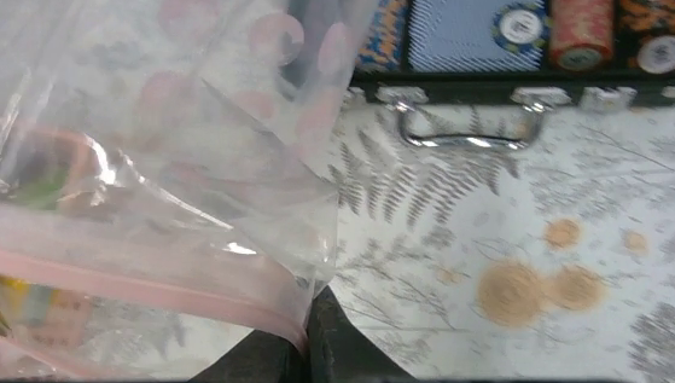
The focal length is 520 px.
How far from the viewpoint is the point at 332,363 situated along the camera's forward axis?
3.30 inches

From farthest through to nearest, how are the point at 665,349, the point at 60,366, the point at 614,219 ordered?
the point at 60,366, the point at 614,219, the point at 665,349

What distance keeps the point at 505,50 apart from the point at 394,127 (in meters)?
0.097

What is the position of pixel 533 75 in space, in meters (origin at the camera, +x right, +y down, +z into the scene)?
(0.133, -0.078, 0.369)

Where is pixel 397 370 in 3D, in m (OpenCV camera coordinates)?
(0.010, 0.029, 0.084)

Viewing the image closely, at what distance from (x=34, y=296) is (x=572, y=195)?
0.404 m

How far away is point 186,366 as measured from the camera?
397 mm

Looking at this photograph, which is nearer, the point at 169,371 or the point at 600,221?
the point at 600,221

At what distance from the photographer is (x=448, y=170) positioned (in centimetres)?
40.1

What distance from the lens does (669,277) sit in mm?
346

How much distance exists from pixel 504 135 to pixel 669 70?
111 millimetres

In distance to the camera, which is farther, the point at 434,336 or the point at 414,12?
the point at 414,12

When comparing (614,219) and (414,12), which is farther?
(414,12)

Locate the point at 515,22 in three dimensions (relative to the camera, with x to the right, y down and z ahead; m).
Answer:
(0.128, -0.123, 0.396)

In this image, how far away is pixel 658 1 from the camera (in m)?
0.364

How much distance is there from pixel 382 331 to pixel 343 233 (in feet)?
0.262

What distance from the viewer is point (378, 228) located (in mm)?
399

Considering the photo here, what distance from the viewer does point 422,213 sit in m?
0.396

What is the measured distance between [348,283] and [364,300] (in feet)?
0.058

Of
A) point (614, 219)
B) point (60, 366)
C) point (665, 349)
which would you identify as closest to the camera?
point (665, 349)

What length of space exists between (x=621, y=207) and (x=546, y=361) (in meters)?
0.118

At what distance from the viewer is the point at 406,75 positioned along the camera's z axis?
0.392 meters

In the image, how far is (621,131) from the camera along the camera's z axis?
38.3 centimetres
